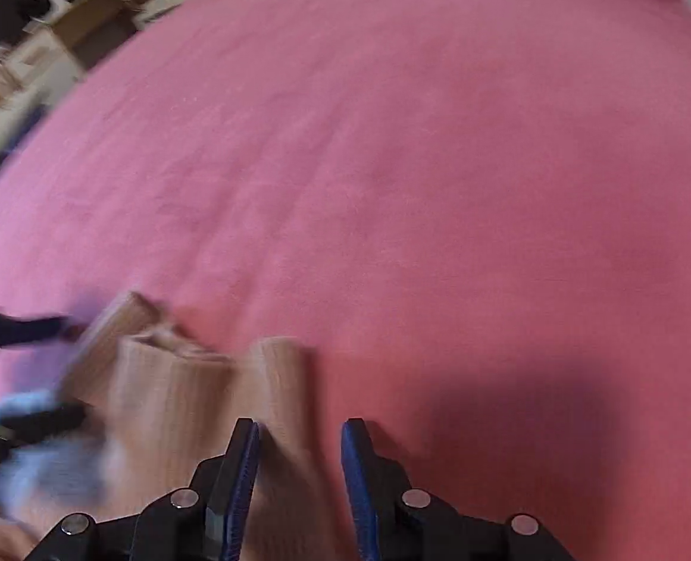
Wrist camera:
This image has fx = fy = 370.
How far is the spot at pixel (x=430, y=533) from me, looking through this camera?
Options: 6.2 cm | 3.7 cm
6.2 cm
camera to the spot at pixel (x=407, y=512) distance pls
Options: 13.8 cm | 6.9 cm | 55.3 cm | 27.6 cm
6.9 cm
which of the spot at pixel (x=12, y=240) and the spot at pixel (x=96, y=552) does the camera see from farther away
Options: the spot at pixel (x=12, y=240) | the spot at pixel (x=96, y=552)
the spot at pixel (x=12, y=240)
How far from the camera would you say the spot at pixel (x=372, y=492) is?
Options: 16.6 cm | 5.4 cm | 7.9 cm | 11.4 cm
7.9 cm
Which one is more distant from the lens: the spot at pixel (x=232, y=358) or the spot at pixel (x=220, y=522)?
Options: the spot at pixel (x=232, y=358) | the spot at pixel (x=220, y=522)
the spot at pixel (x=232, y=358)
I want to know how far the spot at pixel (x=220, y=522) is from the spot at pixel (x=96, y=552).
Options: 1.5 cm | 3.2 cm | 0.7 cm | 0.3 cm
3.2 cm
